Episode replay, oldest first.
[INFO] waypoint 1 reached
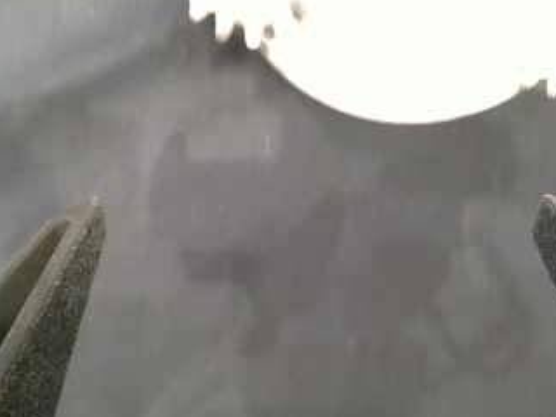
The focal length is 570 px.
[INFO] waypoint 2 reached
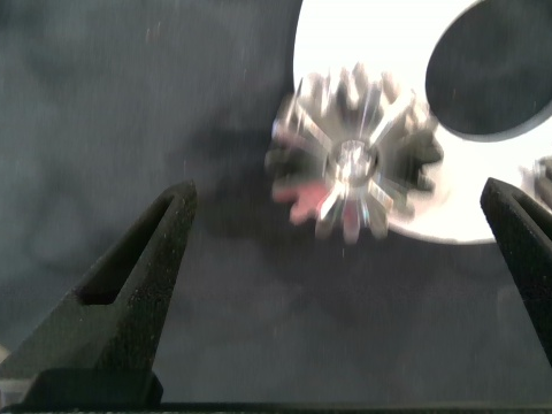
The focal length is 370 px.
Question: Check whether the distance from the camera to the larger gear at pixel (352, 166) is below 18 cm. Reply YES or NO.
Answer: YES.

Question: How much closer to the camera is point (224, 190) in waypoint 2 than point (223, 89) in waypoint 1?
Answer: 5.4 cm.

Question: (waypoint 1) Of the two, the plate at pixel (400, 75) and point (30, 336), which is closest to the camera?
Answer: Point (30, 336).

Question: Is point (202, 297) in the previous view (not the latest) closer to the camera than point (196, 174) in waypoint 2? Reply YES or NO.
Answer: NO.

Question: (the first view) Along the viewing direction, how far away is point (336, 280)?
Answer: ~23.5 cm.

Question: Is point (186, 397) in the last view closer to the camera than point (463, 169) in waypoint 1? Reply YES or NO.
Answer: NO.

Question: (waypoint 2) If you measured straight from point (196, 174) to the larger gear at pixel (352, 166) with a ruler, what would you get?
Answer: ~7.7 cm.

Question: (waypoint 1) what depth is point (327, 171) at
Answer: ~22.2 cm.

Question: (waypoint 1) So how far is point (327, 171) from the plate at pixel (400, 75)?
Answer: ~4.5 cm.

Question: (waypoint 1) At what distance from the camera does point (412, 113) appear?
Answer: ~20.5 cm.

